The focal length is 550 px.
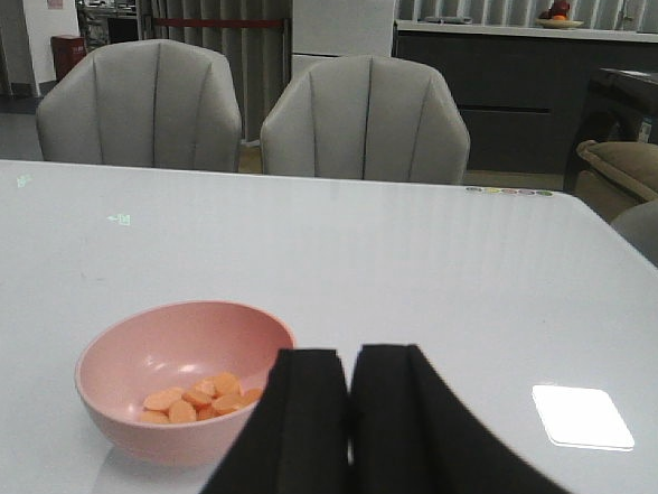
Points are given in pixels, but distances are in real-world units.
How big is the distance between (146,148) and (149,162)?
3.7 centimetres

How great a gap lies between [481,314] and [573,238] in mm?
264

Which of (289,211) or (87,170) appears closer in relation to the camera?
(289,211)

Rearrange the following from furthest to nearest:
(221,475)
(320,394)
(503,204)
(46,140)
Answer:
(46,140) → (503,204) → (320,394) → (221,475)

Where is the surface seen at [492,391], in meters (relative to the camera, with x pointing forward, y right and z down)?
(0.426, 0.126, 0.111)

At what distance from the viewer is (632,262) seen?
2.154 ft

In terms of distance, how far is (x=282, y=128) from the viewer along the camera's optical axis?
126.2 centimetres

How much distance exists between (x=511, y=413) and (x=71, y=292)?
41.2cm

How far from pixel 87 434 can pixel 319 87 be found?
108.3 cm

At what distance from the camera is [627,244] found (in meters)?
0.70

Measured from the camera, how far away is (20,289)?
542mm

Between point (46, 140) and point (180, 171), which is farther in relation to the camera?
point (46, 140)

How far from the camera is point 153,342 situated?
1.327 feet

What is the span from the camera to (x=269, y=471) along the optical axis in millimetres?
77

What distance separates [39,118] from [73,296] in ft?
3.04

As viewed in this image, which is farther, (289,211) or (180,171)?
(180,171)

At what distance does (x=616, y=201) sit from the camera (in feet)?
4.74

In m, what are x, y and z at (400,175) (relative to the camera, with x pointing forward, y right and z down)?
(1.332, 0.173, -0.174)

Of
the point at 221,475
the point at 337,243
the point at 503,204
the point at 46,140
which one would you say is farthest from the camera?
the point at 46,140

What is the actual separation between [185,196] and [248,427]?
751 mm

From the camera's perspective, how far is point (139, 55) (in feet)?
4.51

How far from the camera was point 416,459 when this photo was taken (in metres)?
0.09

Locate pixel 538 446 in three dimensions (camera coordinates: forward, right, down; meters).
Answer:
(0.375, 0.142, 0.134)
